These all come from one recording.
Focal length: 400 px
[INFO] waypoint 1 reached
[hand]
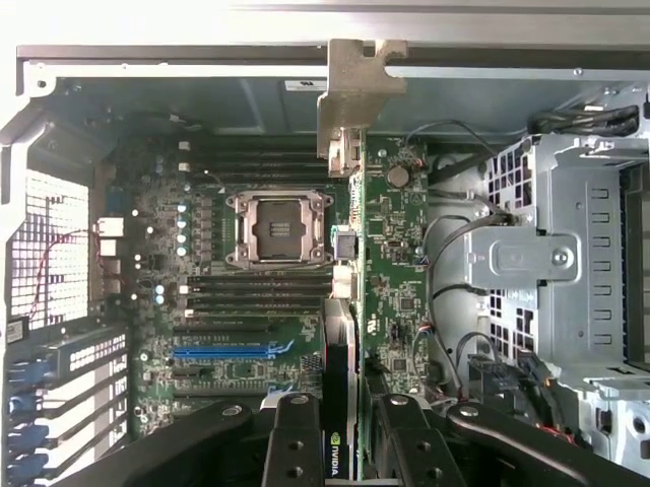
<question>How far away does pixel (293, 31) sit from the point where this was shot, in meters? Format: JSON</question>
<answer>{"estimate_m": 0.410}</answer>
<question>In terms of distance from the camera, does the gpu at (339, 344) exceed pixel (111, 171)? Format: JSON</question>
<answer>{"estimate": false}</answer>
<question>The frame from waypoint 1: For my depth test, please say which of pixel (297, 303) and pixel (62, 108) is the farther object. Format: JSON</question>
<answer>{"estimate": "pixel (297, 303)"}</answer>
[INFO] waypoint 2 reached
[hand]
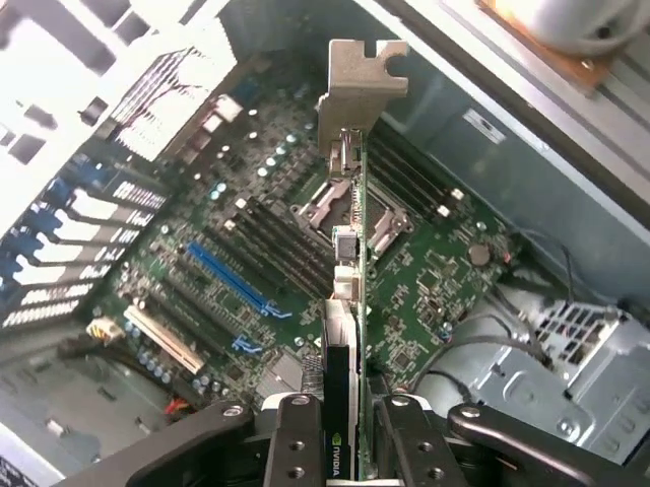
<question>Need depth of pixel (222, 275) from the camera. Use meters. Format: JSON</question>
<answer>{"estimate_m": 0.367}</answer>
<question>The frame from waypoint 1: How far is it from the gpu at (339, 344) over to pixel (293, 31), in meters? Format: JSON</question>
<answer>{"estimate_m": 0.379}</answer>
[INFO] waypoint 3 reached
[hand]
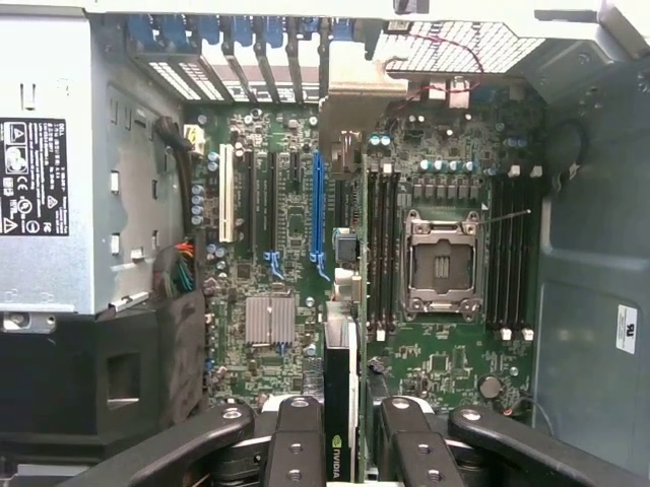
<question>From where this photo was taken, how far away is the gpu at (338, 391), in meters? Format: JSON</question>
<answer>{"estimate_m": 0.123}</answer>
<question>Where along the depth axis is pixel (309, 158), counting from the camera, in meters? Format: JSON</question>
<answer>{"estimate_m": 0.364}</answer>
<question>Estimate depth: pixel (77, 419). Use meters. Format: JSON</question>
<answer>{"estimate_m": 0.225}</answer>
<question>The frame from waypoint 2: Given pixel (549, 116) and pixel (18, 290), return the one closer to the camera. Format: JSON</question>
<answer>{"estimate": "pixel (18, 290)"}</answer>
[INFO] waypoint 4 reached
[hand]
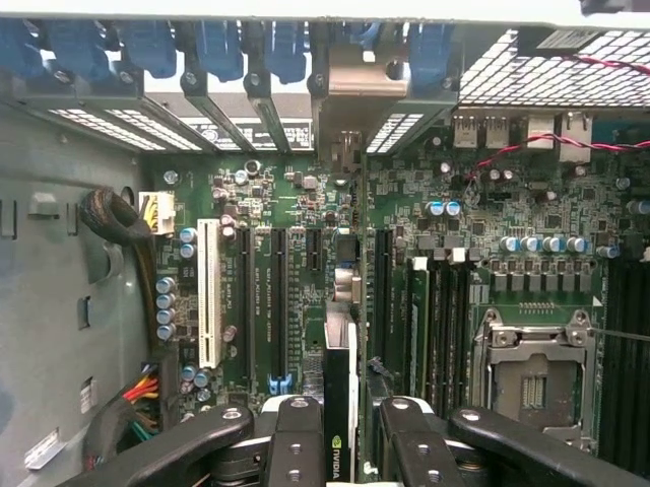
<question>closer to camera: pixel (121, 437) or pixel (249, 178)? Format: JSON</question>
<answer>{"estimate": "pixel (121, 437)"}</answer>
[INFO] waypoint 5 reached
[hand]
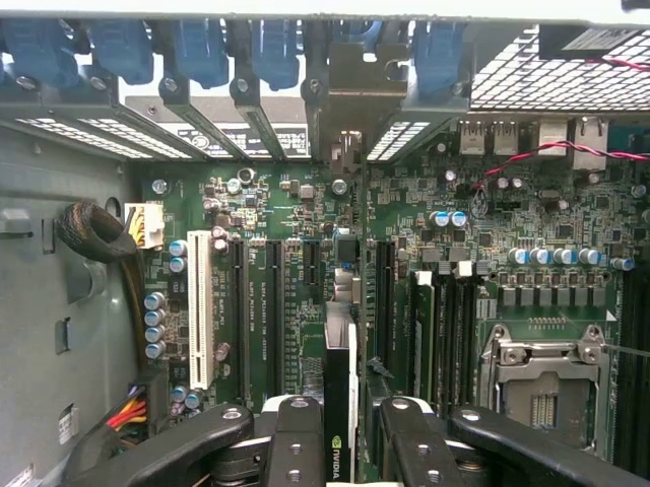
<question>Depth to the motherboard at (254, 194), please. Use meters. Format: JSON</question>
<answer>{"estimate_m": 0.224}</answer>
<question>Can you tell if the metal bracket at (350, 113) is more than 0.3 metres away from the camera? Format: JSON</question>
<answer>{"estimate": false}</answer>
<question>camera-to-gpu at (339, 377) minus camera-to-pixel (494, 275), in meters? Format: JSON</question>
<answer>{"estimate_m": -0.110}</answer>
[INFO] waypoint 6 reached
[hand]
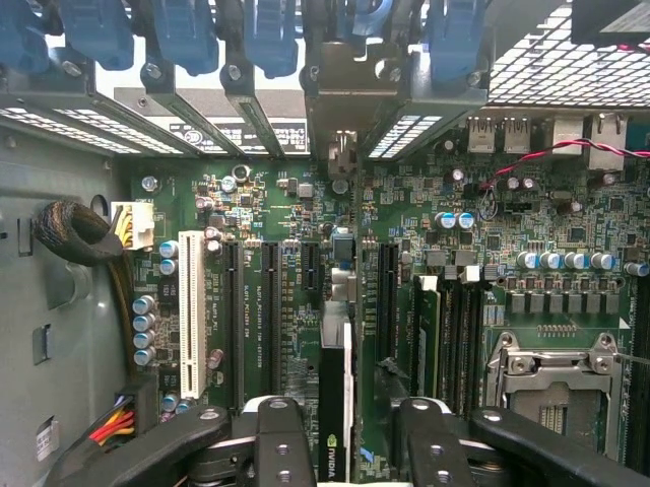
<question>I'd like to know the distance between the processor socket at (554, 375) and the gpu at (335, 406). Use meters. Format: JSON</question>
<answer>{"estimate_m": 0.143}</answer>
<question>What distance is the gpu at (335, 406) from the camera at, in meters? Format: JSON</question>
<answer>{"estimate_m": 0.141}</answer>
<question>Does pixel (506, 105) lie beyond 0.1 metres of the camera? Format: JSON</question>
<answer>{"estimate": true}</answer>
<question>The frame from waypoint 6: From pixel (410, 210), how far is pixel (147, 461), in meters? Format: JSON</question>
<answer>{"estimate_m": 0.169}</answer>
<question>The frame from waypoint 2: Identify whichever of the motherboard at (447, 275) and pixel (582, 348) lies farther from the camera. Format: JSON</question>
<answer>{"estimate": "motherboard at (447, 275)"}</answer>
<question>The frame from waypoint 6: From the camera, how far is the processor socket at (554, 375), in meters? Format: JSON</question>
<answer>{"estimate_m": 0.215}</answer>
